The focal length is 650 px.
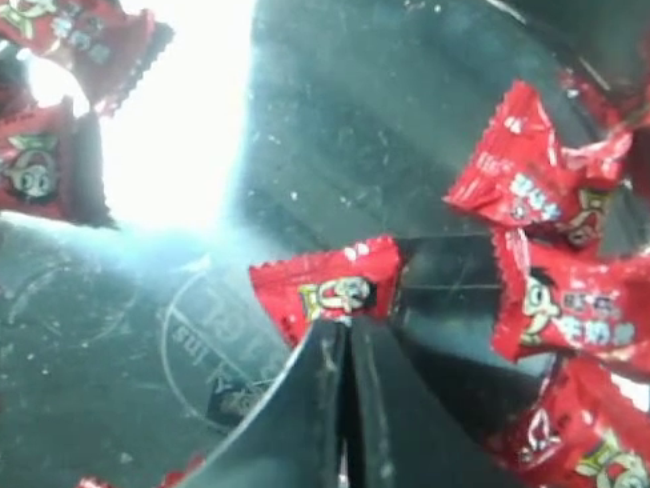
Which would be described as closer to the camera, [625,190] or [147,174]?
[625,190]

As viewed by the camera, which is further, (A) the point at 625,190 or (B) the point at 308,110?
(B) the point at 308,110

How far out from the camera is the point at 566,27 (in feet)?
0.43

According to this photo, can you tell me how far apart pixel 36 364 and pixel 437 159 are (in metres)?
0.10

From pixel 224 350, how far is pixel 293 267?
3.6cm

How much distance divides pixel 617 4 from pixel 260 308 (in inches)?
3.78

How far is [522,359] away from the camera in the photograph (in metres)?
0.14

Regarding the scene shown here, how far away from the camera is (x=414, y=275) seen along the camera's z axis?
0.471ft

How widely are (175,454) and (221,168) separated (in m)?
0.06

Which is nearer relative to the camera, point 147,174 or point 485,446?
point 485,446

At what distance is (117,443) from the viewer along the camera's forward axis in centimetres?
15.5

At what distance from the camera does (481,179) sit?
0.435 feet

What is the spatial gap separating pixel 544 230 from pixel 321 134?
0.176ft

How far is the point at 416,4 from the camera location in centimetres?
14.5

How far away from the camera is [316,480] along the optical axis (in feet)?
0.23

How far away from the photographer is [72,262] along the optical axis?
0.521ft

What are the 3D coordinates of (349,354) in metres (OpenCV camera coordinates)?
(0.004, 0.017, 0.102)

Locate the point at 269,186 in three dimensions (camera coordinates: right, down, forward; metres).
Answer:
(-0.013, -0.013, 0.151)

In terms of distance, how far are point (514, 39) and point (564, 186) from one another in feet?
0.12

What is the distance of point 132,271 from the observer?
0.513ft

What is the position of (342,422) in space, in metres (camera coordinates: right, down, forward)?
(0.003, 0.026, 0.100)
